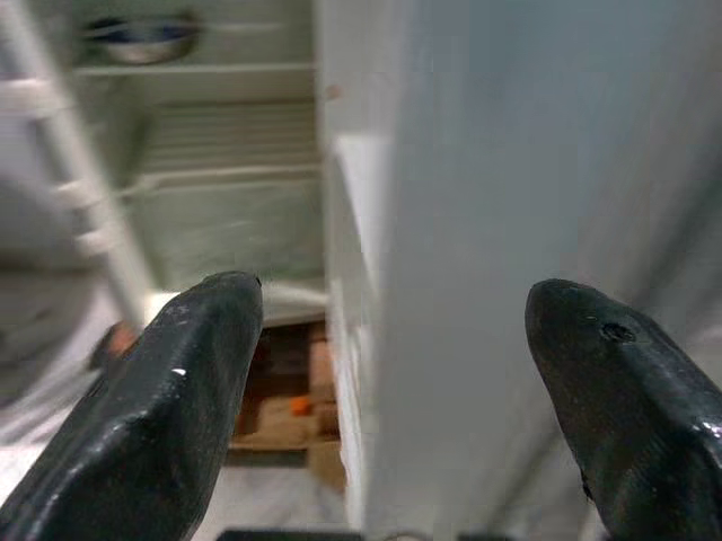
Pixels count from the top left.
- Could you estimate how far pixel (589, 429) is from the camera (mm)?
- Roughly 77 mm.
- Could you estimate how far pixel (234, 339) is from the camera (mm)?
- Roughly 80 mm.
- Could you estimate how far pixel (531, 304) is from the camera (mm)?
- Roughly 101 mm.
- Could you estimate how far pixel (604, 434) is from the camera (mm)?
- Roughly 73 mm.
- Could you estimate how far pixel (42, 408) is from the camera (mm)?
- Roughly 882 mm.
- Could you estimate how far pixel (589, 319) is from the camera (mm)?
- Roughly 79 mm.
